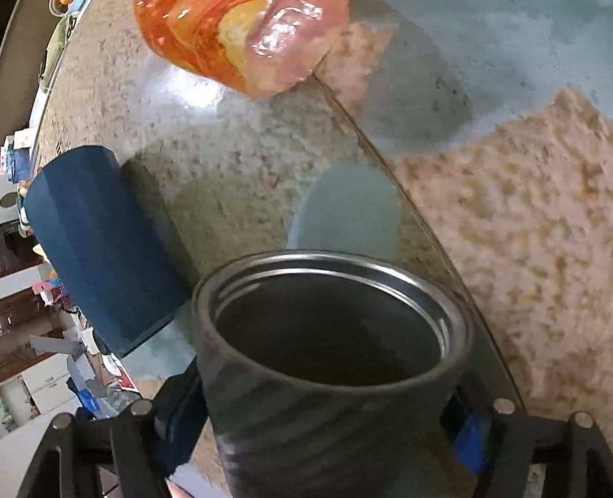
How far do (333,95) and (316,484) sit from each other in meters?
0.128

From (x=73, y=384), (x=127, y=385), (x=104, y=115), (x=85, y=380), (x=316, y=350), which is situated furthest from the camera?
(x=73, y=384)

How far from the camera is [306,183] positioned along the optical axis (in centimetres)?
12.1

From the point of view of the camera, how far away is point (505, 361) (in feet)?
0.319

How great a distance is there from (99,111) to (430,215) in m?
0.253

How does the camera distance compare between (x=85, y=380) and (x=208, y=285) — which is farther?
(x=85, y=380)

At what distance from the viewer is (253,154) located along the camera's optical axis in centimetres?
12.9

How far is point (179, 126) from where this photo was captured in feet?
0.485

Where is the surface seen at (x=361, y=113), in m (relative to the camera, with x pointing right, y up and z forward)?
(0.020, 0.050, 0.104)

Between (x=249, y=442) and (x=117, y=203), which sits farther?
(x=117, y=203)

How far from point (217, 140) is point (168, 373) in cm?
18.7

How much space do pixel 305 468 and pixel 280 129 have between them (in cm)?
11.9

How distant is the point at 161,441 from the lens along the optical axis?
0.065 meters

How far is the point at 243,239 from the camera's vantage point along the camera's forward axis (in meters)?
0.143

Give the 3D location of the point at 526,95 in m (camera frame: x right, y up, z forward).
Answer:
(0.073, 0.054, 0.074)

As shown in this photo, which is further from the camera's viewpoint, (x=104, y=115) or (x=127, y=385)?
(x=127, y=385)

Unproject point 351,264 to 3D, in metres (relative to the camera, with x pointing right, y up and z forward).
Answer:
(0.015, -0.005, 0.102)

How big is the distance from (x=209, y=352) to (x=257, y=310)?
3.8 cm

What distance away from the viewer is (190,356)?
0.192 metres

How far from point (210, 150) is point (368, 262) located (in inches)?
3.75

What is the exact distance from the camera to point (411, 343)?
9.5cm

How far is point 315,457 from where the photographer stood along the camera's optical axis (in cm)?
5.8

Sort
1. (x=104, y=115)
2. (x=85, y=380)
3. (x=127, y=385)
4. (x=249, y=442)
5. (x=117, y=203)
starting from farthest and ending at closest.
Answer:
(x=85, y=380), (x=127, y=385), (x=104, y=115), (x=117, y=203), (x=249, y=442)
